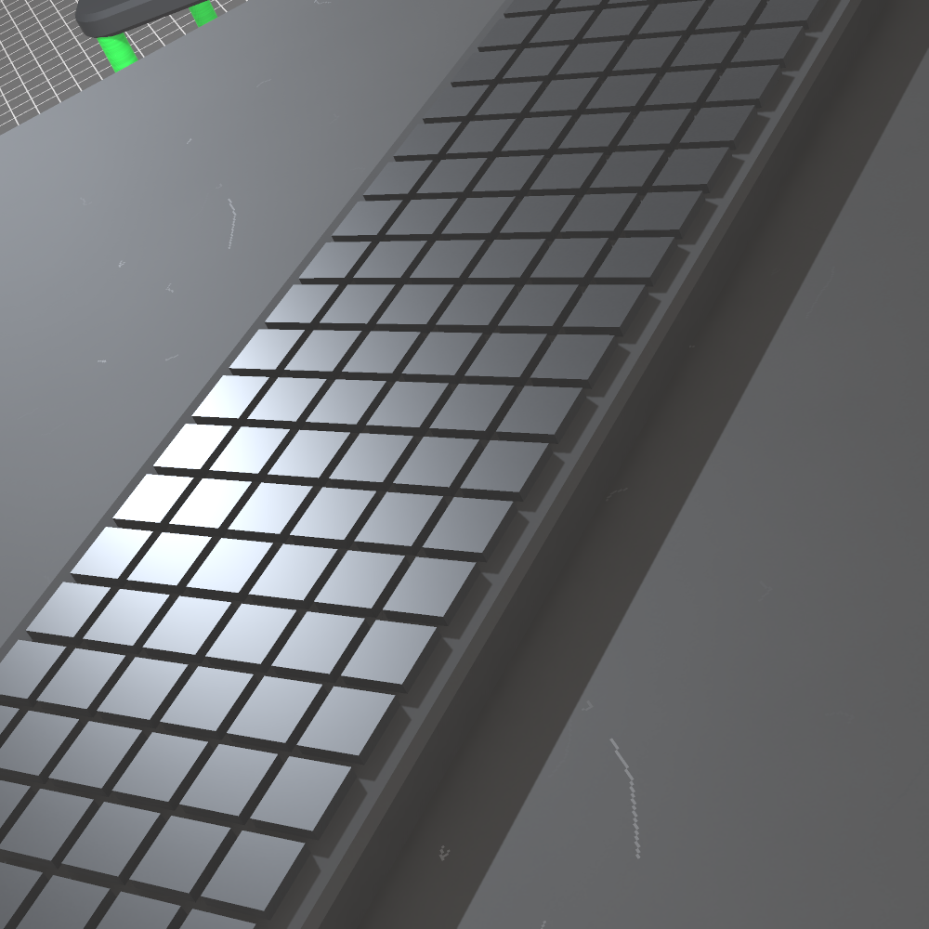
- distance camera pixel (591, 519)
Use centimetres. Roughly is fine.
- roughly 45 cm
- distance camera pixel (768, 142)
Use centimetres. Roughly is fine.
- roughly 51 cm
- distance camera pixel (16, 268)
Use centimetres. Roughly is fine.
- roughly 65 cm
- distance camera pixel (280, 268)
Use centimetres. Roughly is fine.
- roughly 58 cm
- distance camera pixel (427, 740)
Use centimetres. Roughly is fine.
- roughly 39 cm
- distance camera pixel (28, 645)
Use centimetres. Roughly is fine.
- roughly 46 cm
